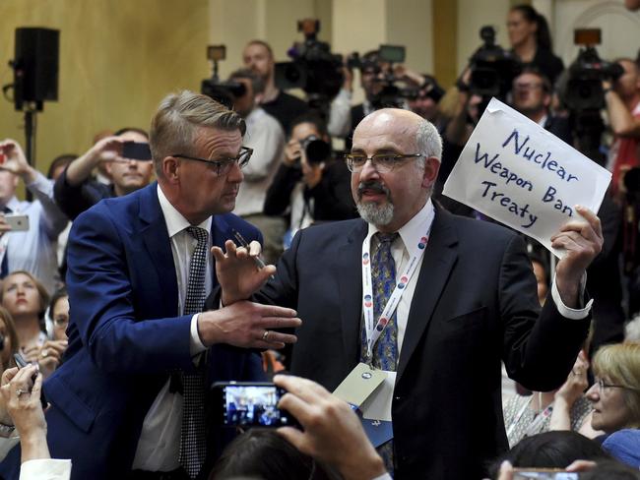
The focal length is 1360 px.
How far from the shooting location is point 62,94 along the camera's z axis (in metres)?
10.9

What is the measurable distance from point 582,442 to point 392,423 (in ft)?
2.76

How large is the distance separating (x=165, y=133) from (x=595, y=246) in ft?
4.05

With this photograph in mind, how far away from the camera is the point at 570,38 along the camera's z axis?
40.0ft

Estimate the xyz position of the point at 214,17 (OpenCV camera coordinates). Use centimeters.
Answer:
(-92, -194, 1185)

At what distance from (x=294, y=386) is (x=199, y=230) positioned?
1635 mm

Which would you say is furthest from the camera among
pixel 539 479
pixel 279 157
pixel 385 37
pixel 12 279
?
pixel 385 37

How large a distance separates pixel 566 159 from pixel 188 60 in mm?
8453

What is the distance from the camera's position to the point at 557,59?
9594 mm

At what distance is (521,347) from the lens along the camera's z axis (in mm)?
3719

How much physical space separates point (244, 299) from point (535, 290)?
86 cm

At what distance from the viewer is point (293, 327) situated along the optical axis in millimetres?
3650

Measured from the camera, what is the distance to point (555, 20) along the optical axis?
12.3 m

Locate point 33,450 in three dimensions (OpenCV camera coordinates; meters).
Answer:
(-0.73, 0.54, 3.48)

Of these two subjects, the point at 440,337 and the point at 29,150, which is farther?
the point at 29,150

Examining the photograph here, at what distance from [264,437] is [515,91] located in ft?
18.0

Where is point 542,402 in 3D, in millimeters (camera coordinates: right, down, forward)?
(929, 682, 5688)

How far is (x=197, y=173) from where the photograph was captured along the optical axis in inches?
150

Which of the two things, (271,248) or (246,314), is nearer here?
(246,314)

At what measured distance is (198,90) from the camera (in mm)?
12133

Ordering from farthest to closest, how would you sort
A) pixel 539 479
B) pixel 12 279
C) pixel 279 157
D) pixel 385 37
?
pixel 385 37 > pixel 279 157 > pixel 12 279 > pixel 539 479

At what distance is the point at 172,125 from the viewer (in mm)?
3834

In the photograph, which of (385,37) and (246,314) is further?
(385,37)
